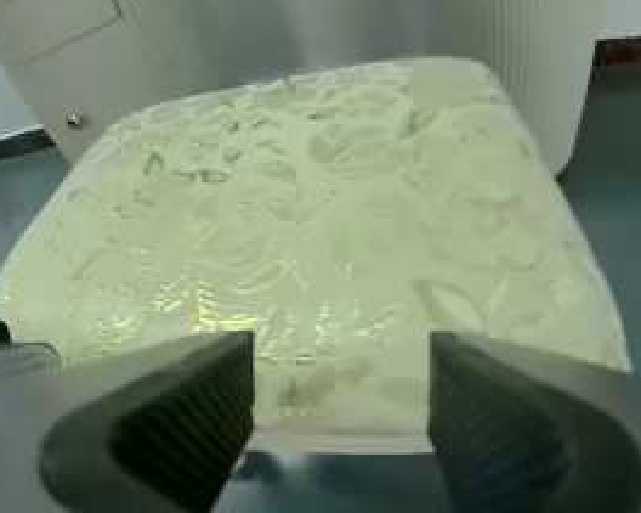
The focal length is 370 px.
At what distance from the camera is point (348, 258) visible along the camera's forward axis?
0.169 m

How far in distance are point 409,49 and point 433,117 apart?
2.624 feet

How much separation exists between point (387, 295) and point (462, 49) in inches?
19.55

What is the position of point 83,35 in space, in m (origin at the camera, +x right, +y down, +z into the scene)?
(-0.331, -0.277, 0.388)

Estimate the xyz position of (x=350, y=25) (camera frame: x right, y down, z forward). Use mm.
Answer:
(75, -576, 797)

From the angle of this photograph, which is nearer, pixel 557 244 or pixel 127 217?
pixel 557 244

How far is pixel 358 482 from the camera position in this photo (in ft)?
1.684

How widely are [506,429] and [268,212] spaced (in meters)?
0.147

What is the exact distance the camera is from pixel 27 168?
1.220 meters

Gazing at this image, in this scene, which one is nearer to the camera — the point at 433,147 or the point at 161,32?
the point at 433,147

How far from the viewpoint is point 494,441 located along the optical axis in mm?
87

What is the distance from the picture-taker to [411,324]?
14.8 cm

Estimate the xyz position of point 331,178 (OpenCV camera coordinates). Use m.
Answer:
(0.006, -0.041, 0.194)

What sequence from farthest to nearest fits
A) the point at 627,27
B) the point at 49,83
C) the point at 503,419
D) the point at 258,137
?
the point at 627,27, the point at 49,83, the point at 258,137, the point at 503,419

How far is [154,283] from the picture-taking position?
18.7 centimetres

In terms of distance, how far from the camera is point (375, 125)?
208mm

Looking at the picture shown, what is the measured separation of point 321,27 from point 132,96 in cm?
56.3

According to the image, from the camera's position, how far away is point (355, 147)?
0.661ft

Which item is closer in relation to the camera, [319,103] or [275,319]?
[275,319]

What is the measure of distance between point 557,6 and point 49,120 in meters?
0.789

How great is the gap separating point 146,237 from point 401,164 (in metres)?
0.150

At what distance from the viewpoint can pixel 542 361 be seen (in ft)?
0.296

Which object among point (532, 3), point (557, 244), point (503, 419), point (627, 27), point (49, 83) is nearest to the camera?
point (503, 419)
